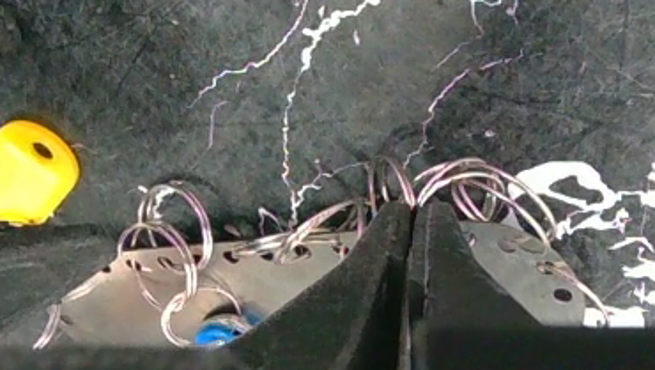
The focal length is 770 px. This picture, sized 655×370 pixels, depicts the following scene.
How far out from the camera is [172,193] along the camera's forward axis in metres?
0.197

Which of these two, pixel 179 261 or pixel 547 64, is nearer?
pixel 547 64

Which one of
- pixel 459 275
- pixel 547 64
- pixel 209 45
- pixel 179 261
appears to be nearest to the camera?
pixel 459 275

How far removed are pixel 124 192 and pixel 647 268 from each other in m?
0.127

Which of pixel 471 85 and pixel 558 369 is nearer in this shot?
pixel 558 369

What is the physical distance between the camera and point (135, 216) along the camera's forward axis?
8.10 inches

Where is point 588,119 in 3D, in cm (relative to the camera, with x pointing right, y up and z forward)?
(5.1, 1.3, 14.5)

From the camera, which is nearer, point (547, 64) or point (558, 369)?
point (558, 369)

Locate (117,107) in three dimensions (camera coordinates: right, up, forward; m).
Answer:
(-0.048, 0.018, 0.187)

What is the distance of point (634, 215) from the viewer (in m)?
0.152

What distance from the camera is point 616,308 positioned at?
16.7 cm

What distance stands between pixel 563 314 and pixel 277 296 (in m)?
0.073

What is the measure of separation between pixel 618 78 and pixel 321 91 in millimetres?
62

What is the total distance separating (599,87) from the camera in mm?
140

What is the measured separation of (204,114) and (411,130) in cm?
4.9

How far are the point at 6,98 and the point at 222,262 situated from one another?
65mm

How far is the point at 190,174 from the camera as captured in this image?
0.627 feet

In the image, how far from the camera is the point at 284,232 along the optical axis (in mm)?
190

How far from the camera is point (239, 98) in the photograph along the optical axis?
0.567ft

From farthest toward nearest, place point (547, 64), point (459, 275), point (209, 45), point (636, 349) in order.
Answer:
1. point (209, 45)
2. point (547, 64)
3. point (459, 275)
4. point (636, 349)

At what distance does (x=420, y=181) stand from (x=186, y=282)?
0.073m

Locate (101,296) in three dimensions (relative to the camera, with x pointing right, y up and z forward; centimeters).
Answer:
(-6.1, -3.0, 22.6)

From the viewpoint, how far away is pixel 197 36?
0.168m
